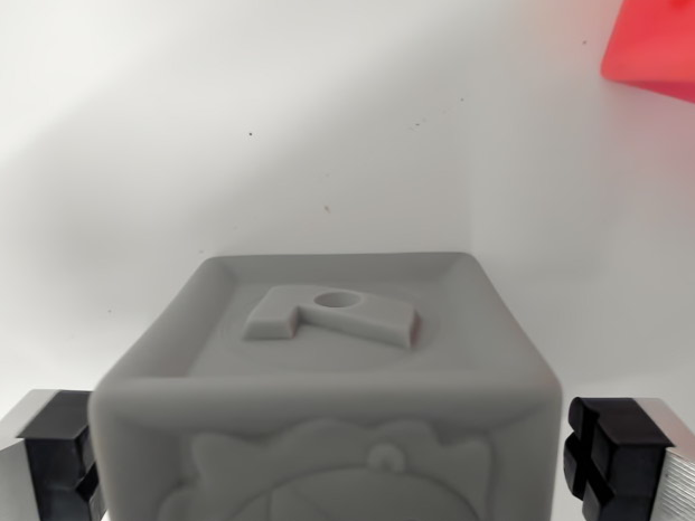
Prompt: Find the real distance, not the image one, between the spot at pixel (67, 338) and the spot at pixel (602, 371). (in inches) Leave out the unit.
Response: 4.5

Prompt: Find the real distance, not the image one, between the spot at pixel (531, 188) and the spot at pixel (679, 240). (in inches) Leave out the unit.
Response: 1.3

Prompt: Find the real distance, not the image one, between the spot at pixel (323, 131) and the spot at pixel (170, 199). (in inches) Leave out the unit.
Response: 1.3

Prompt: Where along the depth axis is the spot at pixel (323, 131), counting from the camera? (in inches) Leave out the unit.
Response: 4.3

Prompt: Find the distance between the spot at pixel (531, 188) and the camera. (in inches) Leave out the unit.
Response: 4.4

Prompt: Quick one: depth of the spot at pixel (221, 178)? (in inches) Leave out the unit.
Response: 4.4

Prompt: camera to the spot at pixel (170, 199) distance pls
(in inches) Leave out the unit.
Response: 4.5

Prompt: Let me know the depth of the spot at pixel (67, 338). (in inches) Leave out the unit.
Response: 4.8

